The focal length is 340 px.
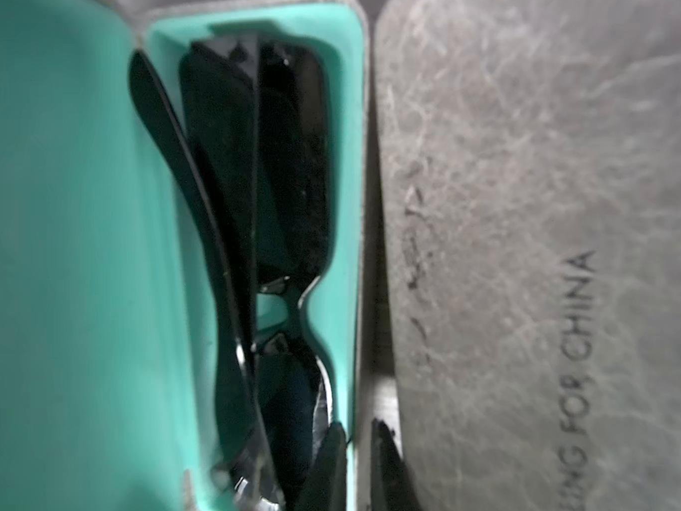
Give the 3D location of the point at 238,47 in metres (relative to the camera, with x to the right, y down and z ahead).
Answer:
(-0.027, -0.053, 0.094)

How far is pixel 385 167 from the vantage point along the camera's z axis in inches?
2.88

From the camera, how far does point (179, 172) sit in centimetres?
10.7

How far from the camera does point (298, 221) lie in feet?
0.32

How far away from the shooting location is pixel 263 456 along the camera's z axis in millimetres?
111

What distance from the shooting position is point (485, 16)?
59mm

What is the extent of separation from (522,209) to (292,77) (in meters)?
0.07

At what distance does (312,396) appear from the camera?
10.6cm

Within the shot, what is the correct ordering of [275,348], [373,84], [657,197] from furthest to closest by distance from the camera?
[275,348] > [373,84] > [657,197]

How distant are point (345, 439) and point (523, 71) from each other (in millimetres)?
87

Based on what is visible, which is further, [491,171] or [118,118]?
[118,118]

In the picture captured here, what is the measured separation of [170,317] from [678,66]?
0.508 ft

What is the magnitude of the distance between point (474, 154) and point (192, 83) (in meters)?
0.08

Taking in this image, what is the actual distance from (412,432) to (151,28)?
0.13 m

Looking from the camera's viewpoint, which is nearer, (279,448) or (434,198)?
(434,198)

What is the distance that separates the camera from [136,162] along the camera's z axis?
0.12 meters

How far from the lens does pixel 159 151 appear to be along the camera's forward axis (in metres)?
0.12

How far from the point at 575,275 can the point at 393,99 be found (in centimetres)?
4.9

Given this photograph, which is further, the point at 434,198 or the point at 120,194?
the point at 120,194

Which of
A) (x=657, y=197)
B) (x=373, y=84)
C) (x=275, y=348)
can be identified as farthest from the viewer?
(x=275, y=348)

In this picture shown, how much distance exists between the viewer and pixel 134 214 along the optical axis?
12.5 centimetres

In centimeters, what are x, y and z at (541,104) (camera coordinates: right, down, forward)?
(3.6, -2.5, 5.7)

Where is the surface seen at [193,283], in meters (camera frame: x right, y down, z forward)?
(-0.052, 0.009, 0.128)
